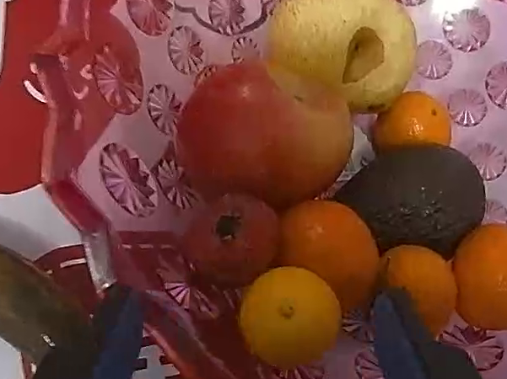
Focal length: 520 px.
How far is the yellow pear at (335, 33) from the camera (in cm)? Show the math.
Real span ≈ 7.1 cm
Edges: (276, 4), (413, 71)
Span in pixels = √((413 - 276)² + (71 - 4)²) = 153 px
Depth = focal length × real span / span in pixels = 520 × 7.1 / 153 = 24.1 cm
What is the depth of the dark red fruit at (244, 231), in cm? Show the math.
Real span ≈ 3.4 cm
Edges: (196, 273), (272, 207)
Span in pixels = √((272 - 196)² + (273 - 207)²) = 101 px
Depth = focal length × real span / span in pixels = 520 × 3.4 / 101 = 17.5 cm
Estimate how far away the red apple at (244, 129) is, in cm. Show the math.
Real span ≈ 6.8 cm
Edges: (179, 114), (350, 153)
Span in pixels = √((350 - 179)² + (153 - 114)²) = 175 px
Depth = focal length × real span / span in pixels = 520 × 6.8 / 175 = 20.2 cm
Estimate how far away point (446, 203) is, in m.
0.204
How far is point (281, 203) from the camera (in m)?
0.193
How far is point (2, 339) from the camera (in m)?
0.184
